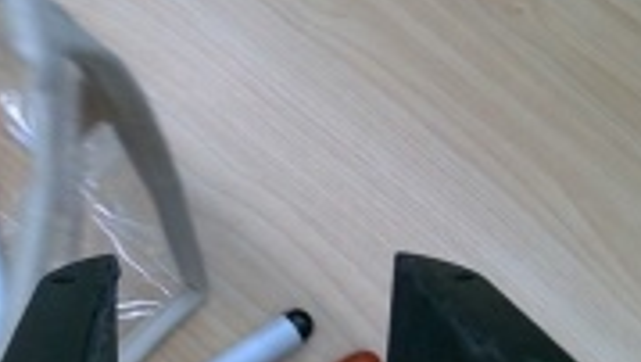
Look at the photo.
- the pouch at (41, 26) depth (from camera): 12.2 centimetres
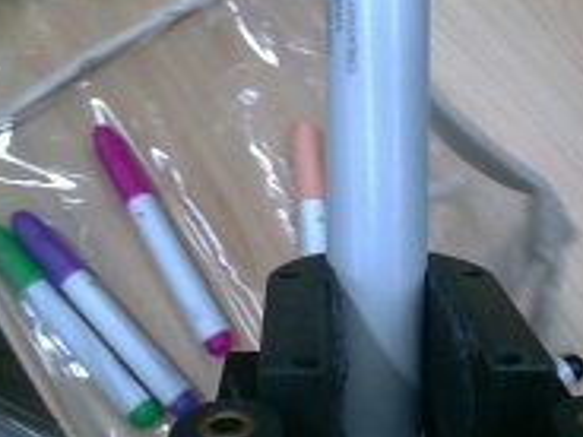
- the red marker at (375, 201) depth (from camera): 10.2 centimetres
